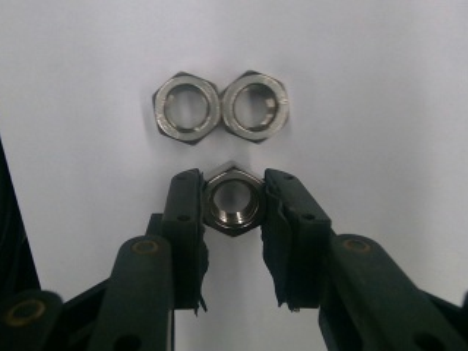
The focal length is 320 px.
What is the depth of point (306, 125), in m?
0.114
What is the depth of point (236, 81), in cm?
10.3
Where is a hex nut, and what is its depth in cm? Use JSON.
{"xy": [234, 221], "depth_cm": 9.7}
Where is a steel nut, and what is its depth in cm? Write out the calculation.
Location: (183, 84)
Endpoints: (153, 97), (220, 119)
Apparent size = √((220 − 153)² + (119 − 97)²) = 71 px
Real size ≈ 2.3 cm
Depth = focal length × real size ÷ apparent size = 320 × 2.3 ÷ 71 = 10.4 cm
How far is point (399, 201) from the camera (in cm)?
11.9
